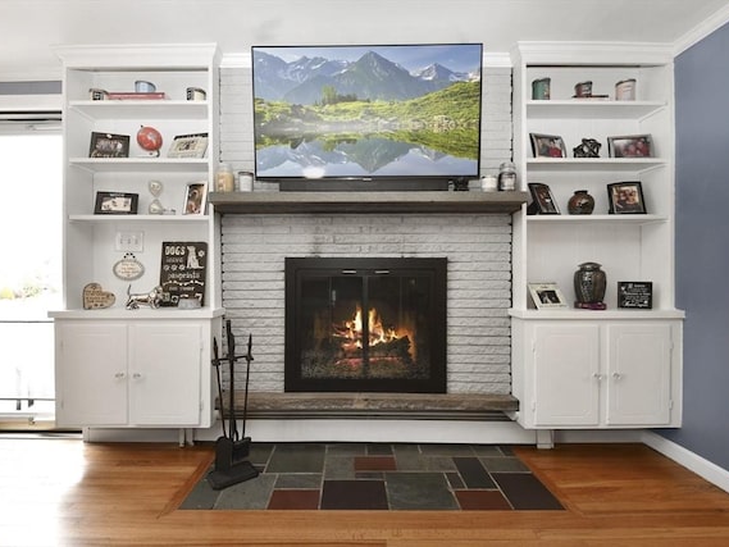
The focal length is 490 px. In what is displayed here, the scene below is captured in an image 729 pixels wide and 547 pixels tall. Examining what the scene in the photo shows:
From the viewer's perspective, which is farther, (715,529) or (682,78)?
(682,78)

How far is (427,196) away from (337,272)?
769 mm

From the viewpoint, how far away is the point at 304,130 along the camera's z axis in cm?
293

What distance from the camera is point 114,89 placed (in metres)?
3.24

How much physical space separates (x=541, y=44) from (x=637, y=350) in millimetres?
1912

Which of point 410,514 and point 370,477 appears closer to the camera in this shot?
point 410,514

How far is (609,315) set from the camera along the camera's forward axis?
2.88 metres

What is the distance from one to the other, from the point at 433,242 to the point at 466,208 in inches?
13.1

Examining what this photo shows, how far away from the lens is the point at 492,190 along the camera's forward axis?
9.63ft

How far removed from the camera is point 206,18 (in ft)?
8.69

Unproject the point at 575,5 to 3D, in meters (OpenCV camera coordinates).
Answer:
(1.10, -1.39, 2.54)

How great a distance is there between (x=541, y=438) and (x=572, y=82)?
7.57 feet

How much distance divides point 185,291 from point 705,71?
3317mm

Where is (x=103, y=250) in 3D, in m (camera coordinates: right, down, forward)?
(-1.74, -0.15, 3.21)

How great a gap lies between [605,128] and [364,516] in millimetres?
2785

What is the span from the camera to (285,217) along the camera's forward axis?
318 cm

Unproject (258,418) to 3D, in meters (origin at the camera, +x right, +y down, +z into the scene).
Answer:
(-0.68, 0.92, 3.08)

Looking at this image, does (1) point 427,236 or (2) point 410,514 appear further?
(1) point 427,236

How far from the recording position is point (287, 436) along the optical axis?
3.13 meters

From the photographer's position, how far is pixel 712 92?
264 cm

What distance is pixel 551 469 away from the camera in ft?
9.02
